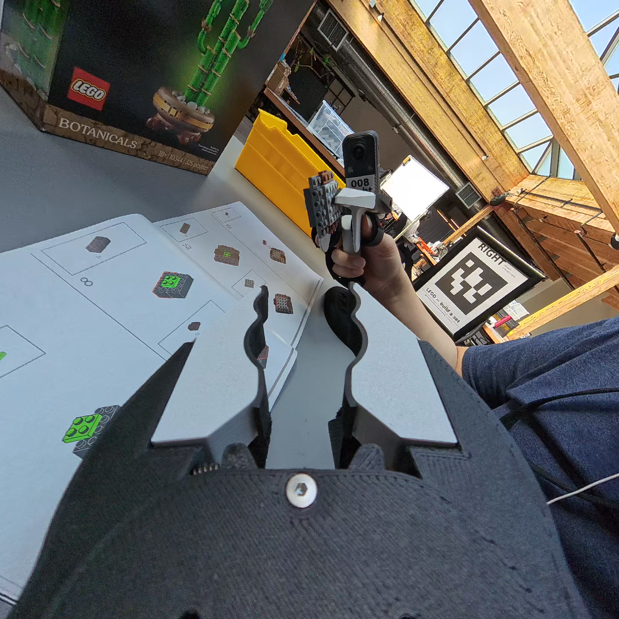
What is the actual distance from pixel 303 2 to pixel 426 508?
418 millimetres

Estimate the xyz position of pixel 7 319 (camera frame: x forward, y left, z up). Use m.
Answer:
(0.124, 0.145, -0.005)

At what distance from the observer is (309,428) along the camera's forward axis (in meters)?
0.212

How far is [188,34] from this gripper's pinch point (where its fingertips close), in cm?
25.7

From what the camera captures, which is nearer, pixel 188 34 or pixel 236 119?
pixel 188 34

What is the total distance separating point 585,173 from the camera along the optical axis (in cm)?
365.8

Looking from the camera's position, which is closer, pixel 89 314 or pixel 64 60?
pixel 89 314

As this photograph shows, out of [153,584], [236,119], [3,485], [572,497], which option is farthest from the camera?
[236,119]

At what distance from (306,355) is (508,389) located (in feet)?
0.954

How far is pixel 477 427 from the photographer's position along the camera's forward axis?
6.5 cm

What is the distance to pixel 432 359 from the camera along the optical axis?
0.279 ft

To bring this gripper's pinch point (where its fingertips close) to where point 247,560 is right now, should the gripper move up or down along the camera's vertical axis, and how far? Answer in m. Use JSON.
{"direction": "down", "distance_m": 0.055}

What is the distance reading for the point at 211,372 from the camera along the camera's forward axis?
0.081 m

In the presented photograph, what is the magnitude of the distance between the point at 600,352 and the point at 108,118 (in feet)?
1.865

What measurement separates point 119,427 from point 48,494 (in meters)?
0.075

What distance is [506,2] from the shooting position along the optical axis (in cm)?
286.8

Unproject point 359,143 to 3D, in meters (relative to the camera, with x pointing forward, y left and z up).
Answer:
(0.327, -0.063, 0.209)

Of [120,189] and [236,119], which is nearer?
[120,189]

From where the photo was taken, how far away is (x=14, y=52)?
19.9cm

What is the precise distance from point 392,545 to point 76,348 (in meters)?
0.165

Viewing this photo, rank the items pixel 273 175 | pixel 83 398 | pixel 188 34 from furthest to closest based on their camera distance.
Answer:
pixel 273 175 > pixel 188 34 > pixel 83 398

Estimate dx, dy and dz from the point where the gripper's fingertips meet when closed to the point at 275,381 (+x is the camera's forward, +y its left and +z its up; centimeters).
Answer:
(5.5, 2.7, -7.2)

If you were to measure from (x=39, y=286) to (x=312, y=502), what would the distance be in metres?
0.181

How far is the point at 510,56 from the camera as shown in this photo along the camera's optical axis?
3.154 m

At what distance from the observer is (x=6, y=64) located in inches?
8.11

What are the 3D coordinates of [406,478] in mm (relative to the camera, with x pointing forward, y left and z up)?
(52, -19, -34)

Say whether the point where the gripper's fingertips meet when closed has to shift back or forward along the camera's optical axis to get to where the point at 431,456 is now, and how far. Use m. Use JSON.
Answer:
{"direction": "back", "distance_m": 0.093}
